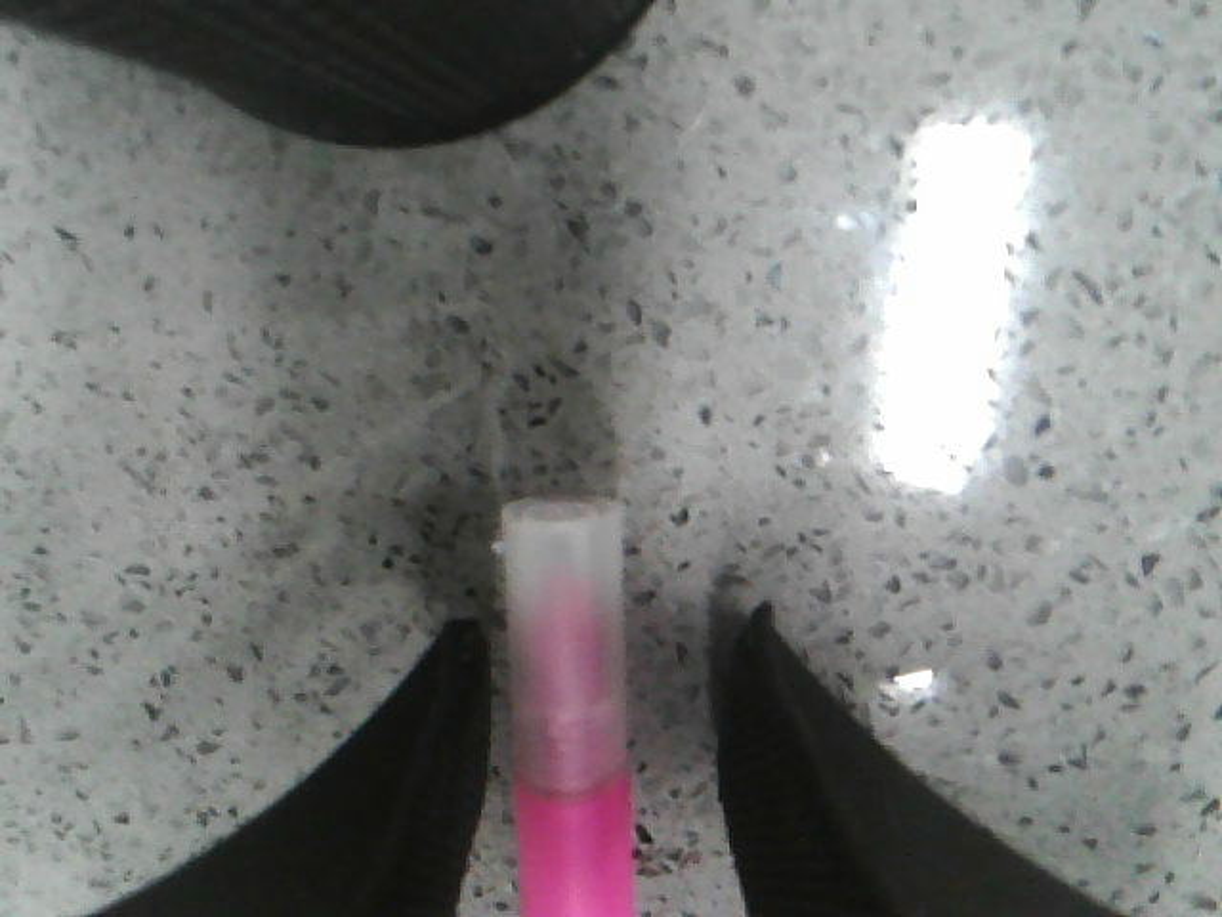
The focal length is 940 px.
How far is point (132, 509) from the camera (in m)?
0.129
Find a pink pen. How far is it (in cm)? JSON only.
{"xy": [562, 543], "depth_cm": 11.3}
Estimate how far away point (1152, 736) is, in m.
0.121
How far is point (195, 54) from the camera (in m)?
0.077
